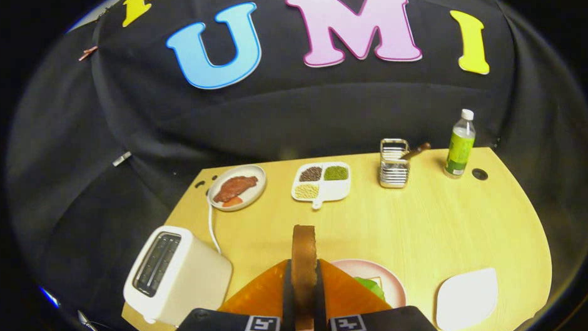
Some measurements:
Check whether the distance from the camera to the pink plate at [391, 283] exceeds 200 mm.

yep

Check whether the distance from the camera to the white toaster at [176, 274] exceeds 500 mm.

nope

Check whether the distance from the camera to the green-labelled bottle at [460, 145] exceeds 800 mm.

nope

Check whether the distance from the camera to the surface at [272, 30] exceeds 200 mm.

yep

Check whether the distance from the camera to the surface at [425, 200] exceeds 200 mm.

yep

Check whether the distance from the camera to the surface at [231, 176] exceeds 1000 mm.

nope

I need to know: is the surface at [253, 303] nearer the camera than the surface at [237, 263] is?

yep

